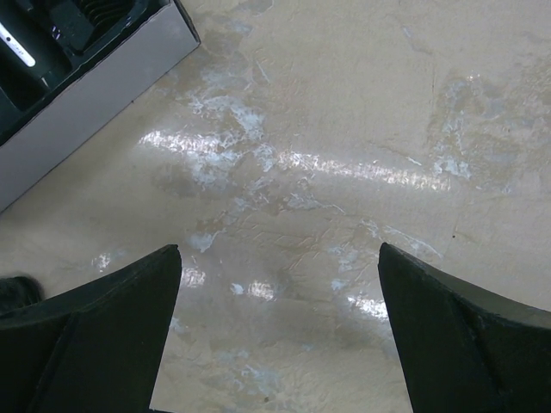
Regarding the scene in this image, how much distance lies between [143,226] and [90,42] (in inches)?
5.20

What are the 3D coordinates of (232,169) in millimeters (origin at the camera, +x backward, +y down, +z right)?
(-264, -33, -39)

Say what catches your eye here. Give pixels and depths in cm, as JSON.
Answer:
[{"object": "box", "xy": [86, 94], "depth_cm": 22.1}]

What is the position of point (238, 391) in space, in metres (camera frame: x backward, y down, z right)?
(-0.268, 0.143, -0.035)

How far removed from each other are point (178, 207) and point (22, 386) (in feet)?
0.691

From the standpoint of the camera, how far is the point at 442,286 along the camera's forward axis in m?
0.094

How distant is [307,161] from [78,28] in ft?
0.582

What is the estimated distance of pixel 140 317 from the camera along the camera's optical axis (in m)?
0.106

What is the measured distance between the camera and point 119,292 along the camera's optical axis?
0.092 m

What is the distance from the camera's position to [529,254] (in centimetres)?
25.8

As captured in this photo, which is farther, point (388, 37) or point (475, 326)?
point (388, 37)

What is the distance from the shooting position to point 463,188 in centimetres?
25.9

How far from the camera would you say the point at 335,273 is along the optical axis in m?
0.263

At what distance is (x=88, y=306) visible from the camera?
80 millimetres

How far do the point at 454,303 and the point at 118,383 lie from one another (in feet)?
0.302

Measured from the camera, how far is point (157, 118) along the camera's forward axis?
26.5 centimetres

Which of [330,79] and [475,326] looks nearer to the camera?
[475,326]
